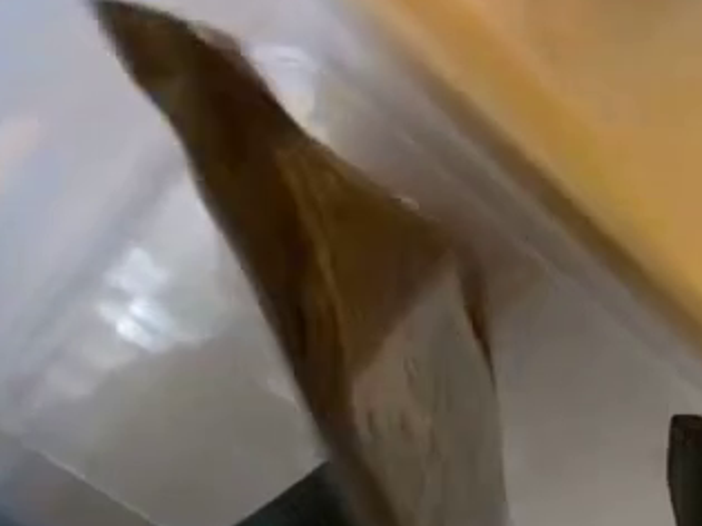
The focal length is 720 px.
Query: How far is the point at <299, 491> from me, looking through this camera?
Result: Maybe 76 mm.
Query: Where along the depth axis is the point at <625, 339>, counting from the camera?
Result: The point at <625, 339> sits about 178 mm away.
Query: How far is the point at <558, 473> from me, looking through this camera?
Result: Approximately 189 mm.
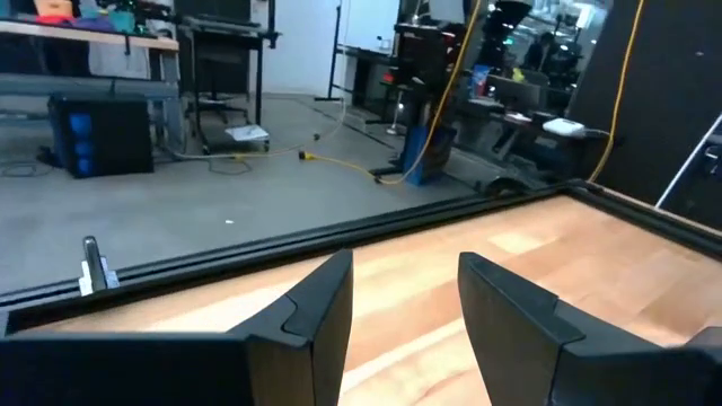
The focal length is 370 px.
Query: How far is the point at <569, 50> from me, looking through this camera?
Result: Maybe 3120 mm.
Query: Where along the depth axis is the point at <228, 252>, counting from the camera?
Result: The point at <228, 252> sits about 386 mm away.
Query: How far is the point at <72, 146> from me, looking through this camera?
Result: Approximately 2109 mm.
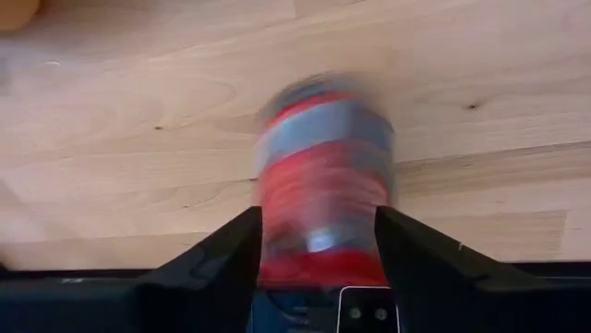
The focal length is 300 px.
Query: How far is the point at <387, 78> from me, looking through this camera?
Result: Maybe 166 mm.
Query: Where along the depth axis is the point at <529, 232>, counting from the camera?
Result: The point at <529, 232> sits about 198 mm away.
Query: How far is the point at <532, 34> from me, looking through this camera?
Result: Approximately 142 mm.
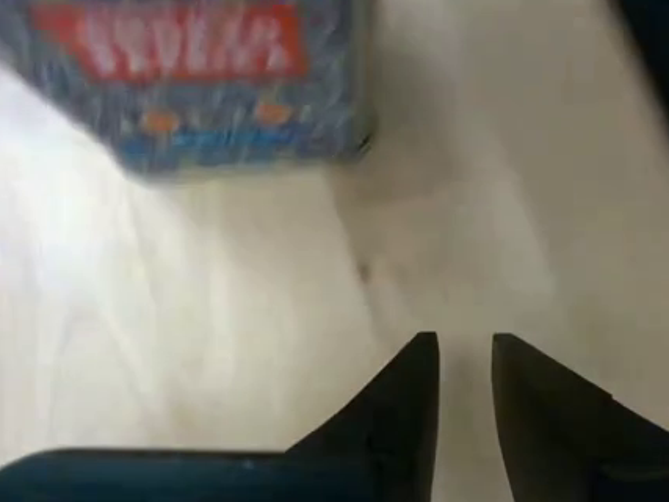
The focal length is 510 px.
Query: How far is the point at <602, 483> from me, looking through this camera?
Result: Maybe 50 mm.
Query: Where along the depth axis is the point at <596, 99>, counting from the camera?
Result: The point at <596, 99> sits about 135 mm away.
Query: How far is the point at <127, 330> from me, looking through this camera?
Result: Approximately 124 mm.
